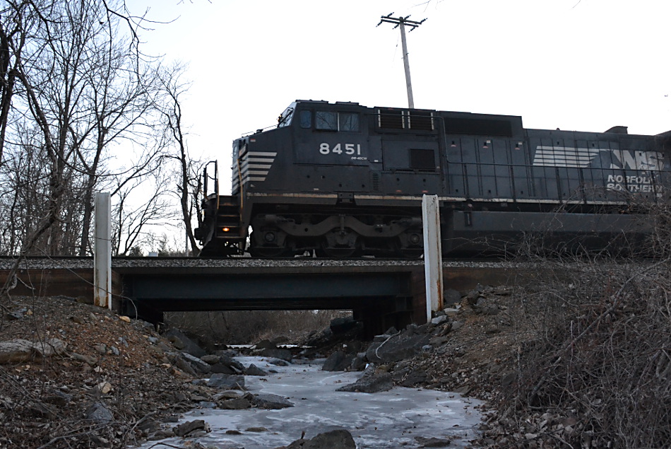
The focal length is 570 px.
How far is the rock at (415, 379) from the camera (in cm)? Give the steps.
Opposite edges: (400, 384), (426, 373)
Actual size ~ 37.3 cm
Apparent size = sqrt((426 - 400)**2 + (384 - 373)**2) = 28 px
Distance from the camera = focal length * actual size / apparent size = 570 * 37.3 / 28 = 759.3 cm
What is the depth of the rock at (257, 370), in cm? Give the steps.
Opposite edges: (244, 371), (267, 373)
Actual size ~ 38.7 cm
Apparent size = sqrt((267 - 244)**2 + (373 - 371)**2) = 23 px
Distance from the camera = focal length * actual size / apparent size = 570 * 38.7 / 23 = 959.1 cm
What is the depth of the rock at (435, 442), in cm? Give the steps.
Opposite edges: (415, 440), (450, 442)
Actual size ~ 26.7 cm
Apparent size = sqrt((450 - 415)**2 + (442 - 440)**2) = 35 px
Distance from the camera = focal length * actual size / apparent size = 570 * 26.7 / 35 = 434.8 cm
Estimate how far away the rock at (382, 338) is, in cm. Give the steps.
Opposite edges: (373, 338), (392, 335)
Actual size ~ 36.2 cm
Apparent size = sqrt((392 - 373)**2 + (338 - 335)**2) = 19 px
Distance from the camera = focal length * actual size / apparent size = 570 * 36.2 / 19 = 1086.0 cm
